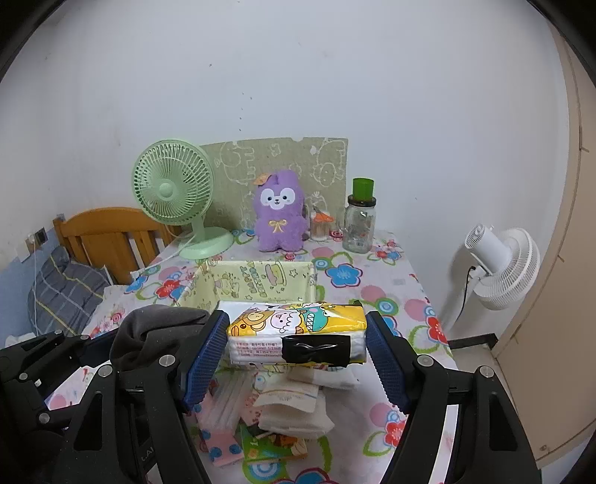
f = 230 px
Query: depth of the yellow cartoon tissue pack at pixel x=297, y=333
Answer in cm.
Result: about 10.6 cm
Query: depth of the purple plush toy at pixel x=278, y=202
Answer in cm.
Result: about 57.9 cm
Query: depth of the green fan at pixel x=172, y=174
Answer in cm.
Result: about 42.5 cm
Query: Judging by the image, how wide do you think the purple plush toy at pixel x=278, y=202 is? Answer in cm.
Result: about 12.3 cm
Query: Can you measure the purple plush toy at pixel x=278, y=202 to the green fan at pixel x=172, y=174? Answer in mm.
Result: about 274 mm
